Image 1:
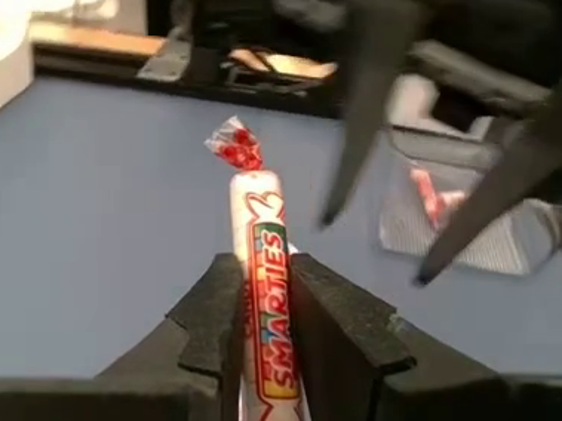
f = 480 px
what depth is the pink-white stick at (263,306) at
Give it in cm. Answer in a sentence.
That's 9.7 cm.
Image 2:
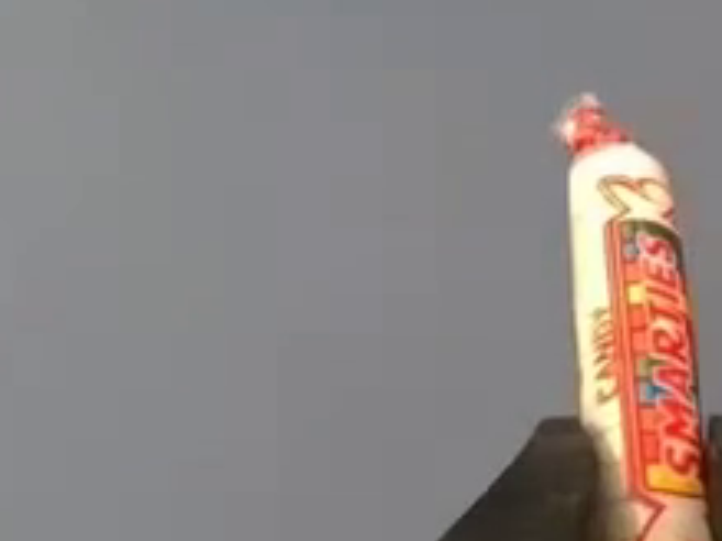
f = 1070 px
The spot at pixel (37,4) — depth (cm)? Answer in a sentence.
The camera is 26.0 cm from the spot at pixel (37,4).
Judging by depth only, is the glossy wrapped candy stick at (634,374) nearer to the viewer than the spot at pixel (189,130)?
yes
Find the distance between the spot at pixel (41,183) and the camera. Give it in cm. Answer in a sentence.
The spot at pixel (41,183) sits about 23.2 cm away.
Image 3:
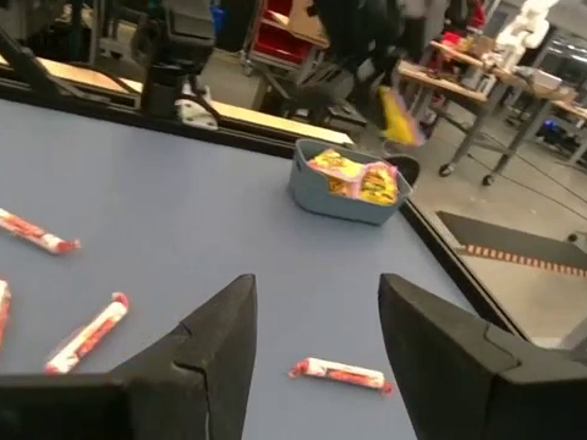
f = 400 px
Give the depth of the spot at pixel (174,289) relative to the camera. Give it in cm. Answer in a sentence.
It's about 32.2 cm away.
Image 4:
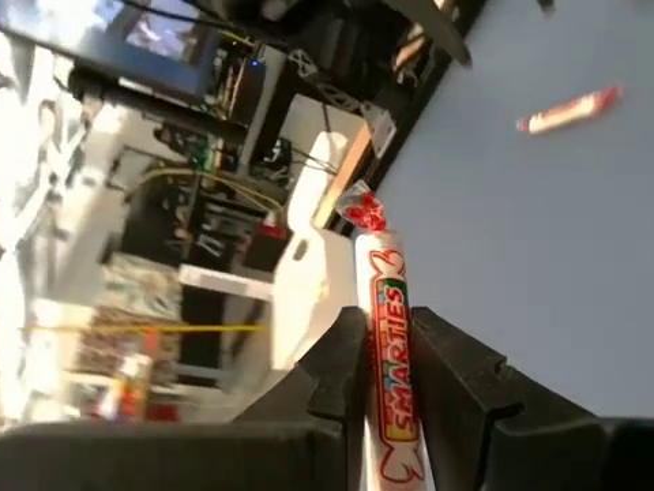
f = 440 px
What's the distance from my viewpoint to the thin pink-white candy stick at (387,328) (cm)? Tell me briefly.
Depth: 9.8 cm.
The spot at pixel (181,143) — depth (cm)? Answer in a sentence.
Its depth is about 492.1 cm.
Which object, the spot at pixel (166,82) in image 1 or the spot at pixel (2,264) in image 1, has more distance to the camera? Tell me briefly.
Farther: the spot at pixel (166,82) in image 1
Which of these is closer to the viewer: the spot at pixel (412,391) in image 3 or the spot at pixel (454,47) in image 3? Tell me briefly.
Looks like the spot at pixel (412,391) in image 3.
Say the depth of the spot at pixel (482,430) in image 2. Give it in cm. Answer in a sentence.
It's 17.3 cm away.
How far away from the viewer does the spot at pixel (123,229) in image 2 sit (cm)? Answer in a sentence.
The camera is 21.9 cm from the spot at pixel (123,229) in image 2.
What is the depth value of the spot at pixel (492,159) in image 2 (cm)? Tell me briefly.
Roughly 19.7 cm from the viewpoint.
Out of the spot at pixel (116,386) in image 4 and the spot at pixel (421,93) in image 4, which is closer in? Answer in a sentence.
It looks like the spot at pixel (421,93) in image 4 is nearer.
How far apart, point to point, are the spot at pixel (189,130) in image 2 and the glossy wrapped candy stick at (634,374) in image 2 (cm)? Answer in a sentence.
The distance is about 14.3 cm.
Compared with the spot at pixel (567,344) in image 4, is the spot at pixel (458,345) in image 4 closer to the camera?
yes
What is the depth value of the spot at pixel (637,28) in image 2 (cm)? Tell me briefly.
Estimated at 20.1 cm.
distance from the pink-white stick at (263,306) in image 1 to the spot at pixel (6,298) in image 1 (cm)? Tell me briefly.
Best guess: 29.9 cm.
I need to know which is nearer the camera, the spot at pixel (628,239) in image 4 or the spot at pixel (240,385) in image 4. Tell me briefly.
The spot at pixel (628,239) in image 4, it seems.
